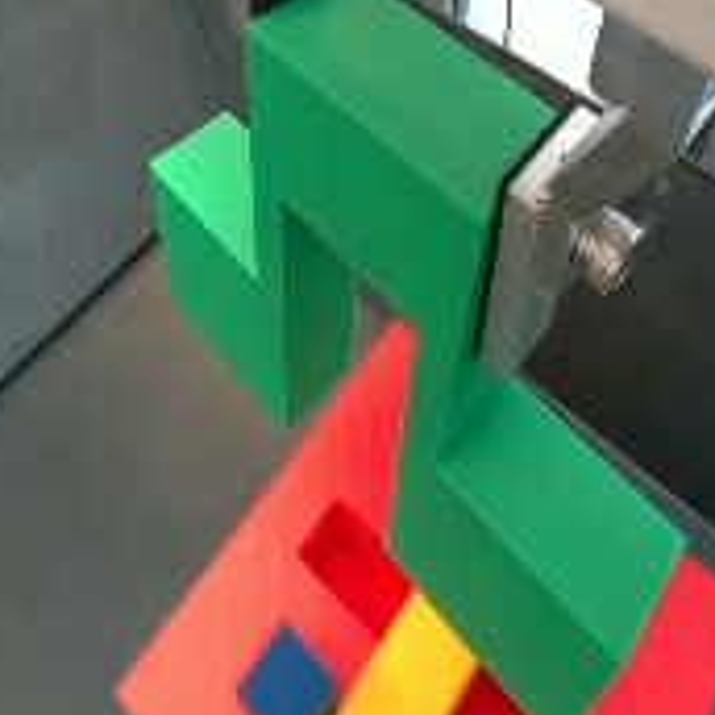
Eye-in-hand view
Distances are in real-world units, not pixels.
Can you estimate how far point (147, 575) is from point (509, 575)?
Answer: 307 mm
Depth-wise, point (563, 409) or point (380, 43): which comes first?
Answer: point (380, 43)
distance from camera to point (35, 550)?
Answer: 408 mm
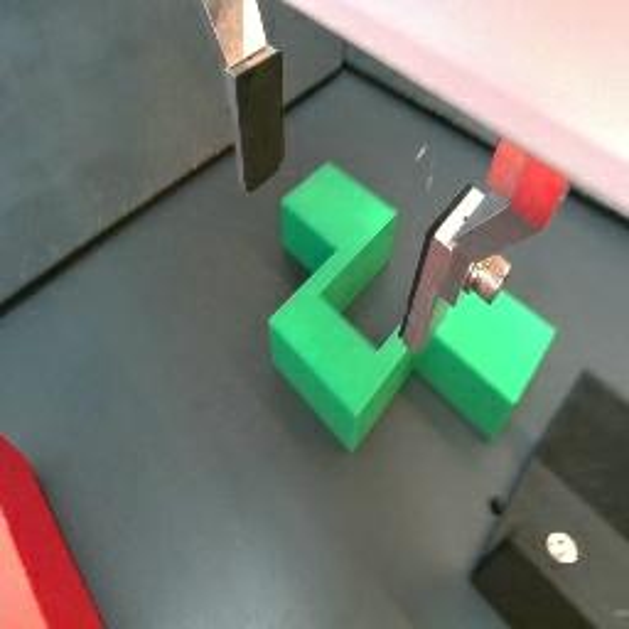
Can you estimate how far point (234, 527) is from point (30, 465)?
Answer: 110 mm
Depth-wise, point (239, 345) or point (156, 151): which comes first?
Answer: point (239, 345)
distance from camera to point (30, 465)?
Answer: 195 mm
